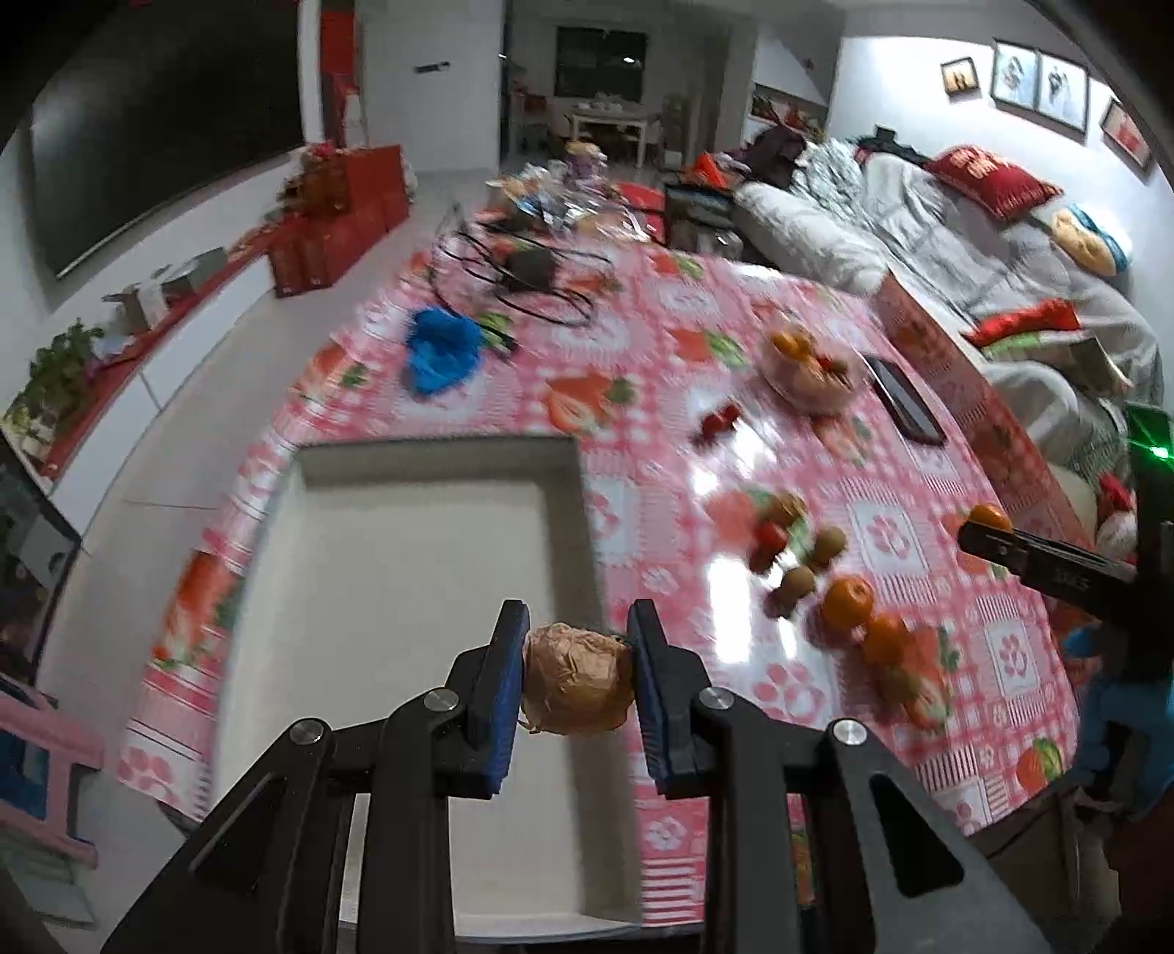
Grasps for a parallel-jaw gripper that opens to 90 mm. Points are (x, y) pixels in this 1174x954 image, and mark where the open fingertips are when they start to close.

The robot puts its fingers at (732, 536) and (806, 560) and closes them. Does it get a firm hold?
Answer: Yes

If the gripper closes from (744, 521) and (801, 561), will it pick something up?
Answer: Yes

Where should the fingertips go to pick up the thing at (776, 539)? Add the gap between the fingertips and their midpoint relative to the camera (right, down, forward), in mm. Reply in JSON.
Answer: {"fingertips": [[735, 531], [803, 560]], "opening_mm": 53, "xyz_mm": [132, 30, 285]}

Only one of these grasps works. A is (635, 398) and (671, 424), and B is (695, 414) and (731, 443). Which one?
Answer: B

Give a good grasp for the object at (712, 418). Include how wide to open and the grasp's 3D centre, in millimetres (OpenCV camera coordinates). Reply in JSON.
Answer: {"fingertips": [[693, 403], [743, 448]], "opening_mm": 63, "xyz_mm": [119, -64, 361]}

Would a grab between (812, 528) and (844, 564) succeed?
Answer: Yes

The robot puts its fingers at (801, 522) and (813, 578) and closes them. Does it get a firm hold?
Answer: No

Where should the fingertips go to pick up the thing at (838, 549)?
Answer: [[813, 522], [830, 578]]

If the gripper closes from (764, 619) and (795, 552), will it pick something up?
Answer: No

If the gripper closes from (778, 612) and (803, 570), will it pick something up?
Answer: Yes

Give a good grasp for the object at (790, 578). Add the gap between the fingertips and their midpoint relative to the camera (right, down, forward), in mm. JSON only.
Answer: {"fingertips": [[770, 623], [807, 561]], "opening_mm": 61, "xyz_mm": [138, 57, 263]}

